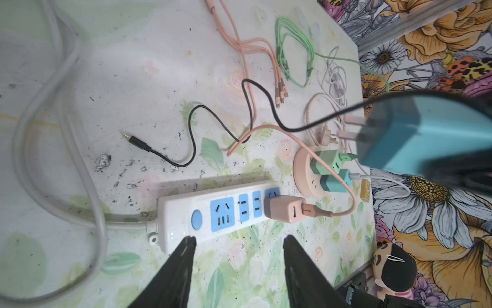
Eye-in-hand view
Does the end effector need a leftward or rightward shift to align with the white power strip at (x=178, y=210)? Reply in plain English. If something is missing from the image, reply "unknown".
Compared with the jaws, the white power strip at (x=178, y=210) is off to the left.
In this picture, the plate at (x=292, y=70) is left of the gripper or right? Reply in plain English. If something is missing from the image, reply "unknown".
unknown
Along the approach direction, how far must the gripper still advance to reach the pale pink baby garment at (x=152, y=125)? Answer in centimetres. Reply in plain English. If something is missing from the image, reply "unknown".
unknown
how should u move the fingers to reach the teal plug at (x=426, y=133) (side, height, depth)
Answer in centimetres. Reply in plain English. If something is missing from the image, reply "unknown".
To bring the fingertips to the teal plug at (x=426, y=133), the gripper must move 9.2 cm to the right, 5.6 cm up and 1.6 cm forward.
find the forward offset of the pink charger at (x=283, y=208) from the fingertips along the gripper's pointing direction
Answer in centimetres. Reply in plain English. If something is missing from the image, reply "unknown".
Along the gripper's pointing direction, the pink charger at (x=283, y=208) lies ahead of the fingertips by 10.7 cm.
